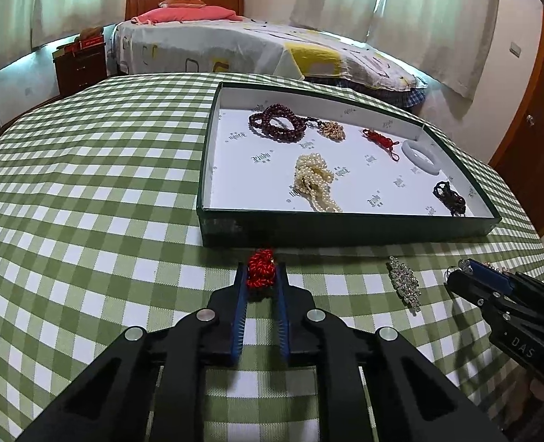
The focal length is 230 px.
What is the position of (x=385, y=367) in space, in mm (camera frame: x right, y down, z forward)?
(34, 43, 53)

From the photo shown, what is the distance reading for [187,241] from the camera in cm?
13.8

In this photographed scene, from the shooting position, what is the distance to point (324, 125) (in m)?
0.261

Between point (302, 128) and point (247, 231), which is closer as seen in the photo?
point (247, 231)

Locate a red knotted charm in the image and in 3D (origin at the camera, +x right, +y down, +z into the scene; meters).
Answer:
(260, 271), at (-0.006, 0.025, 0.112)

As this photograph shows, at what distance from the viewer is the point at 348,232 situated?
140 mm

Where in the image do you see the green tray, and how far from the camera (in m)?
(338, 229), 0.136 m

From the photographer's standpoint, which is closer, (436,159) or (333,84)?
(436,159)

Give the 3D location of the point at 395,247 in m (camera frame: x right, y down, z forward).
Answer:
(0.097, 0.021, 0.165)

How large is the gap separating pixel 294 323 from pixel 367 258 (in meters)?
0.099

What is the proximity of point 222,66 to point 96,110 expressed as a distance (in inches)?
17.49

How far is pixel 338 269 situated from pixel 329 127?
18.3cm

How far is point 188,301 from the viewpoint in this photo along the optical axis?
4.50 inches

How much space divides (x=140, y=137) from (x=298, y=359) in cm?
23.3

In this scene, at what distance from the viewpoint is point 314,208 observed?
0.570 feet

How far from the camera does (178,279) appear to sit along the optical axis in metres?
0.121

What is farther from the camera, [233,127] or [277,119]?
[277,119]

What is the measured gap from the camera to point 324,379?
1.98 inches

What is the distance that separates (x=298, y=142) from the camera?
0.234 meters
